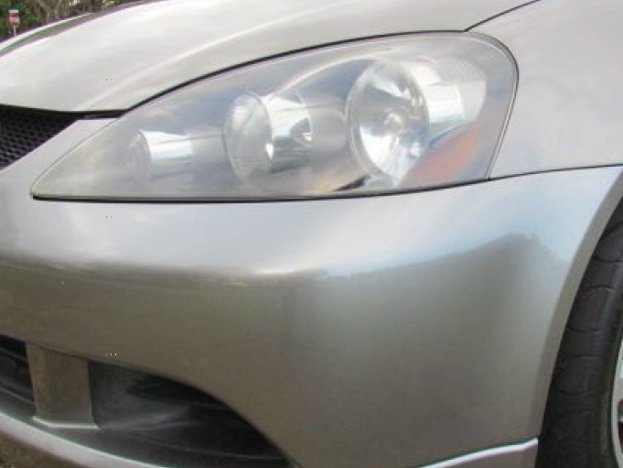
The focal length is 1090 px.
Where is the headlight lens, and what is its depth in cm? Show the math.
Position in the image: (307, 125)
Endpoints: (37, 181), (513, 88)
Size in pixels = √((513 − 37)² + (181 − 88)²) = 485 px
Actual size ≈ 61.7 cm
Distance from the camera = focal length × actual size ÷ size in pixels = 1090 × 61.7 ÷ 485 = 138.7 cm
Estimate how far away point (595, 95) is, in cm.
143.1
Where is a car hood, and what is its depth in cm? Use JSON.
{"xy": [279, 20], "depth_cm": 154.6}
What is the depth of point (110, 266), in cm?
130.7
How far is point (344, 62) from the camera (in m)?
1.433
